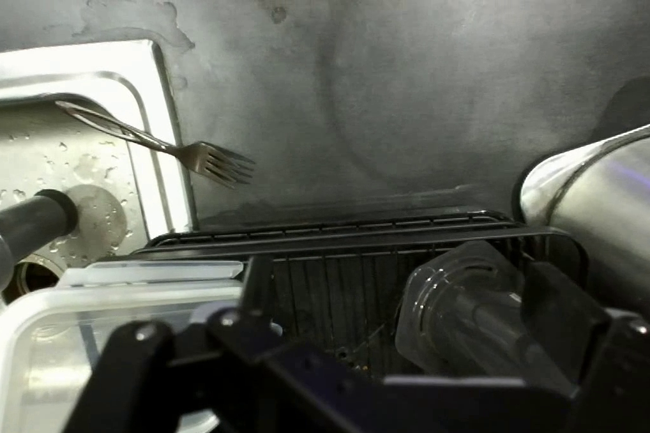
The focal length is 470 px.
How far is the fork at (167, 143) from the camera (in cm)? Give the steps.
Real span ≈ 17.1 cm
Edges: (58, 100), (250, 177)
Span in the image = √((250 − 58)² + (177 − 100)²) = 207 px
Depth = focal length × real span / span in the image = 470 × 17.1 / 207 = 38.8 cm
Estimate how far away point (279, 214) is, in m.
0.395
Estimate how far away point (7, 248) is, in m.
0.445
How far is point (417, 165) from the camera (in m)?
0.372
